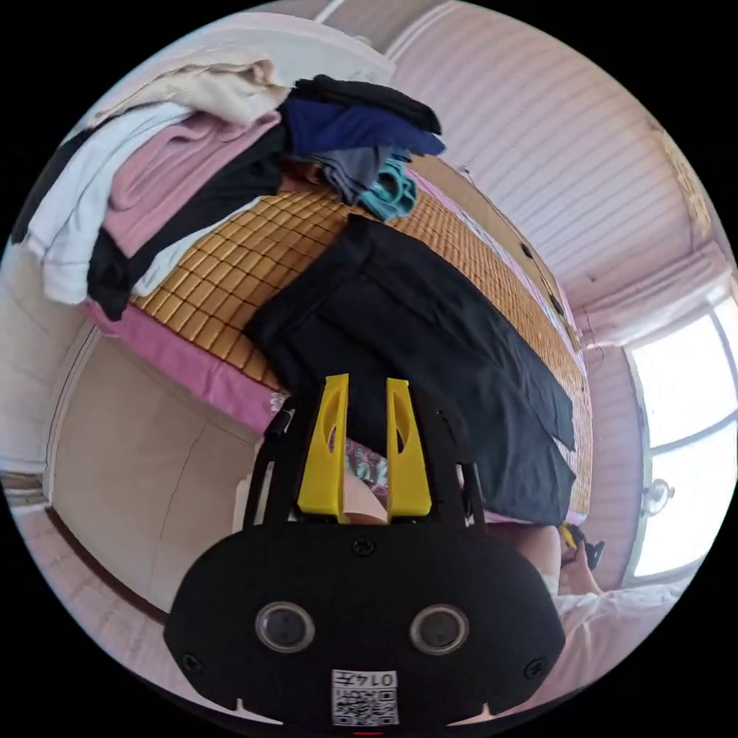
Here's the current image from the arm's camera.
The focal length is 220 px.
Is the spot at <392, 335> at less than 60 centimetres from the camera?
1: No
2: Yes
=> 2
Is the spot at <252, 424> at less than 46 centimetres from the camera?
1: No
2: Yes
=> 2
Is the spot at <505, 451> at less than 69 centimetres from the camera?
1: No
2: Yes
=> 2
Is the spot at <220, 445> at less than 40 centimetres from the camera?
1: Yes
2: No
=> 2
